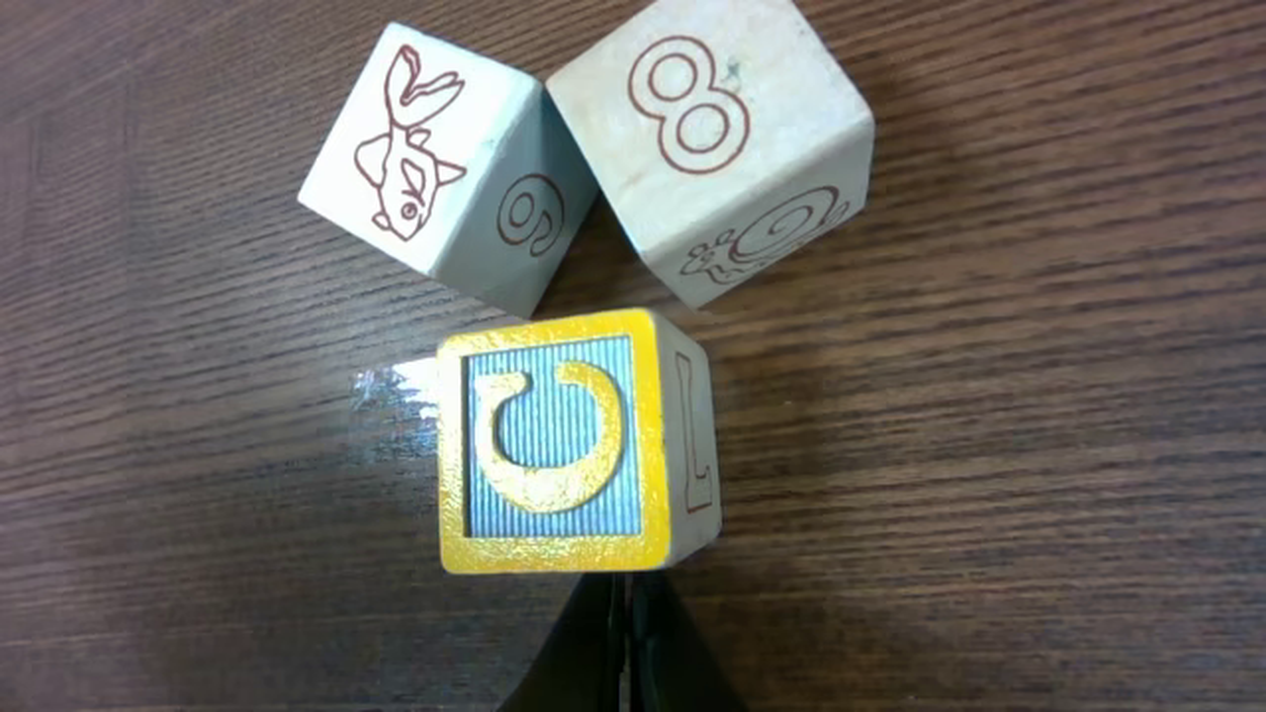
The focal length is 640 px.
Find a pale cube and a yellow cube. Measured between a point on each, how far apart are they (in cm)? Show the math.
Pale cube: at (715, 107), depth ≈ 7.4 cm
Yellow cube: at (578, 436), depth ≈ 7.1 cm
Difference across the image ≈ 4.1 cm
Depth difference = 7.4 − 7.1 = 0.3 cm
Total distance = √(difference across the image² + depth difference²) = √(4.1² + 0.3²) = 4.1 cm
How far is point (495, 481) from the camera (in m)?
0.073
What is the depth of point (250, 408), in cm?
13.0
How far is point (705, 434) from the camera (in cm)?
9.0
